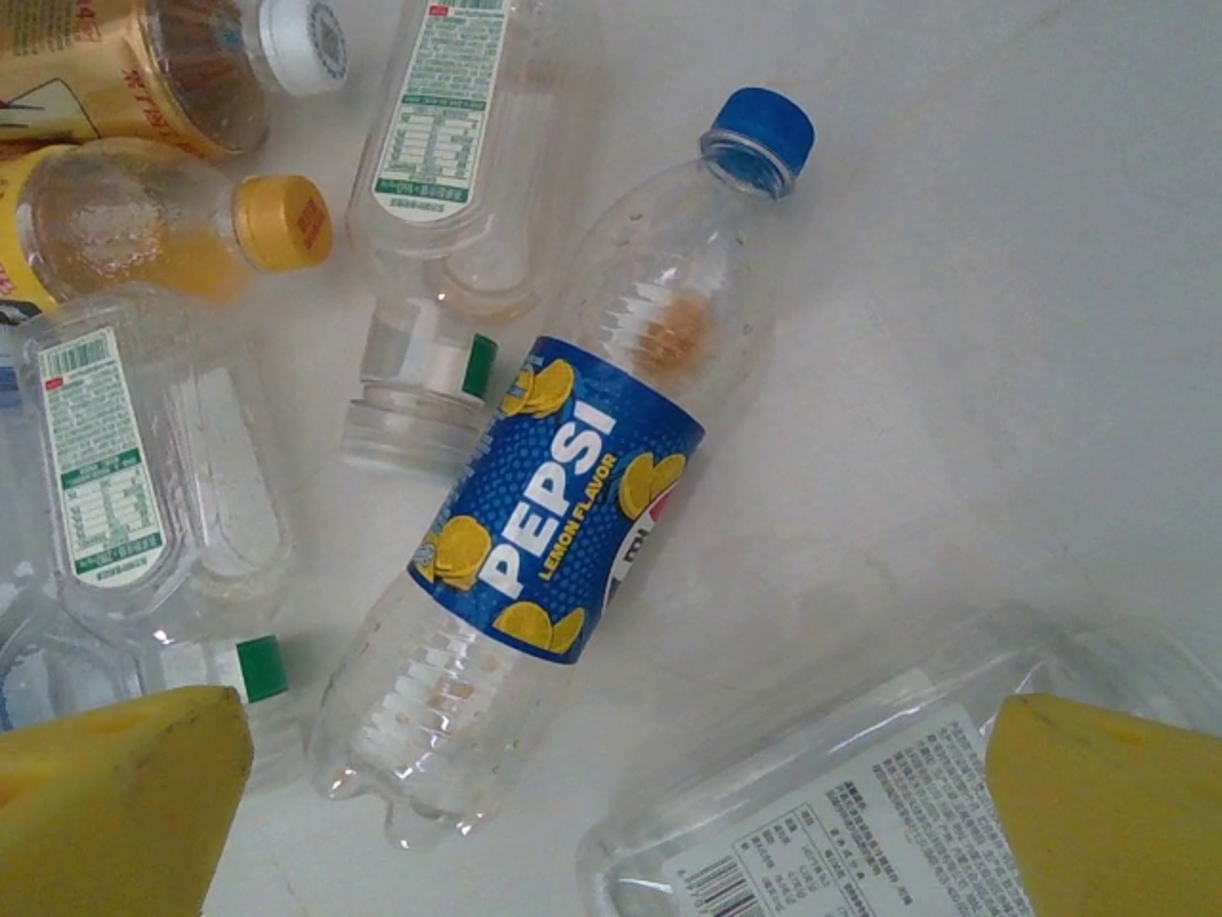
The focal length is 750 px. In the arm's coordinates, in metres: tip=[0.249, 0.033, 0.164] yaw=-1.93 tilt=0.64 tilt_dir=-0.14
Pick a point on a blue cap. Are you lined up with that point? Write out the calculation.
Blue cap: at (760, 115)
Going straight down, the gripper lands at: (689, 635)
Error right in the picture ≈ 0.025 m
Error up in the picture ≈ 0.149 m
Picture right, in the arm's axes = (cos(yaw), sin(yaw)) = (cos(-1.93), sin(-1.93)) = (-0.352, -0.936)
Picture up, in the arm's axes = (-sin(yaw), cos(yaw)) = (0.936, -0.352)
Move = error right * picture right + error up * picture up = 0.025 * (-0.352, -0.936) + 0.149 * (0.936, -0.352) = (0.131, -0.076) m
Target = tip + move = (0.249, 0.033) + (0.131, -0.076) = (0.380, -0.043) m
Length of the move = sqrt(0.131^2 + (-0.076)^2) = 0.151 m
Lined up (within 0.02 m)? 0.151 >= 0.02, so no
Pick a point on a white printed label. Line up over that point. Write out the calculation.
White printed label: at (434, 142)
Going straight down, the gripper lands at: (689, 635)
Error right in the picture ≈ -0.068 m
Error up in the picture ≈ 0.141 m
Picture right, in the arm's axes = (cos(yaw), sin(yaw)) = (cos(-1.93), sin(-1.93)) = (-0.352, -0.936)
Picture up, in the arm's axes = (-sin(yaw), cos(yaw)) = (0.936, -0.352)
Move = error right * picture right + error up * picture up = -0.068 * (-0.352, -0.936) + 0.141 * (0.936, -0.352) = (0.156, 0.014) m
Target = tip + move = (0.249, 0.033) + (0.156, 0.014) = (0.405, 0.047) m
Length of the move = sqrt(0.156^2 + 0.014^2) = 0.157 m
Lined up already (within 0.02 m)? 0.157 >= 0.02, so no
